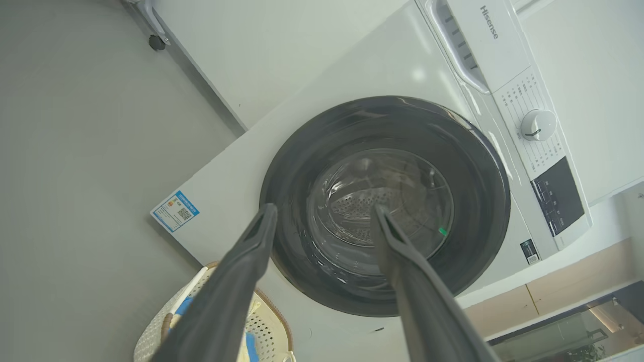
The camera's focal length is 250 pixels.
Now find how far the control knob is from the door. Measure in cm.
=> 17.5 centimeters or so.
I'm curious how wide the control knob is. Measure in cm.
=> 6.7 centimeters wide.
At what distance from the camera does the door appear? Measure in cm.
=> Around 46.2 centimeters.
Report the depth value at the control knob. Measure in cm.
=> 43.6 centimeters from the camera.
